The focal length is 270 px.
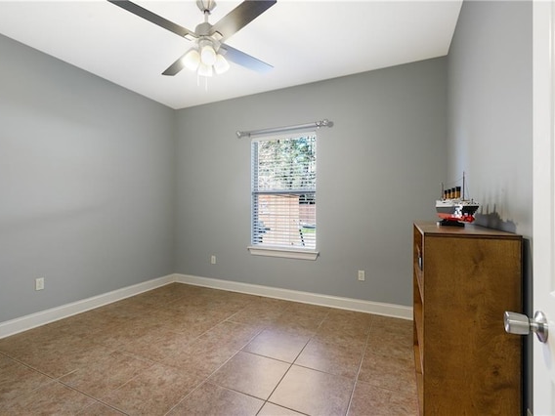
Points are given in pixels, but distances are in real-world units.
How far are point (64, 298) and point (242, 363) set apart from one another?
6.99 ft

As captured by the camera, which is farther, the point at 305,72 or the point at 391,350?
the point at 305,72

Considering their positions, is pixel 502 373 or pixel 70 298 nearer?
pixel 502 373

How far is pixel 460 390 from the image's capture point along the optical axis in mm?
1091

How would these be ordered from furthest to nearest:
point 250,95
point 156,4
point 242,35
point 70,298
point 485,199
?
point 250,95, point 70,298, point 242,35, point 156,4, point 485,199

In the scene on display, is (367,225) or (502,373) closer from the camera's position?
(502,373)

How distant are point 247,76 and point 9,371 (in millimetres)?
3347

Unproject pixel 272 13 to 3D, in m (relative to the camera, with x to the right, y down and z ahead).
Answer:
(-0.05, -1.51, 2.07)

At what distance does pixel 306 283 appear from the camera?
3.30m

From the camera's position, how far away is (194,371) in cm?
190

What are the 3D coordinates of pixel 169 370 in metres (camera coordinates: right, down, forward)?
(-0.78, 1.17, 1.90)

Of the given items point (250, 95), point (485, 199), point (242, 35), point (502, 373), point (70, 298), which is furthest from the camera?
point (250, 95)

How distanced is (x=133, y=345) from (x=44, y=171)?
1.92 meters

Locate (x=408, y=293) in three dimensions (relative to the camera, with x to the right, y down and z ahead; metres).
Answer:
(1.37, 0.89, 2.87)

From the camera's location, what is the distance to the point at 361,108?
305 cm

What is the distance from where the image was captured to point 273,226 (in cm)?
357

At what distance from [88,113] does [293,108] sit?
94.4 inches

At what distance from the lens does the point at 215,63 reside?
202cm

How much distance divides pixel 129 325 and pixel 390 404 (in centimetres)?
235

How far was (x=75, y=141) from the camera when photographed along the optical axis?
2844mm

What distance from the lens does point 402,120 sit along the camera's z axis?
114 inches

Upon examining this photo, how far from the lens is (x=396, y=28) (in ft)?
7.56

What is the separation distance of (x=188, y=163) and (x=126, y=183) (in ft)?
3.10
